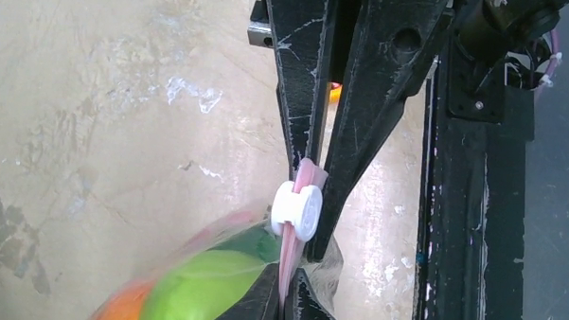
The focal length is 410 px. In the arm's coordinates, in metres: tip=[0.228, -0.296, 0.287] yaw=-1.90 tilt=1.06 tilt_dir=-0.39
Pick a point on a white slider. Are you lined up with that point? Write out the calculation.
White slider: at (297, 206)
Where the gripper would land if it went straight down: (267, 287)
Error right in the image ≈ 0.001 m
Error up in the image ≈ 0.017 m
Image right, in the arm's axes = (cos(yaw), sin(yaw)) = (cos(-1.90), sin(-1.90)) = (-0.323, -0.946)
Image up, in the arm's axes = (-sin(yaw), cos(yaw)) = (0.946, -0.323)
Move = error right × image right + error up × image up = 0.001 × (-0.323, -0.946) + 0.017 × (0.946, -0.323) = (0.016, -0.006) m
New position = tip + move = (0.228, -0.296) + (0.016, -0.006) = (0.244, -0.302) m
Length of the move = √(0.016² + (-0.006)²) = 0.017 m
Lined up (within 0.02 m)? 0.017 < 0.02, so yes
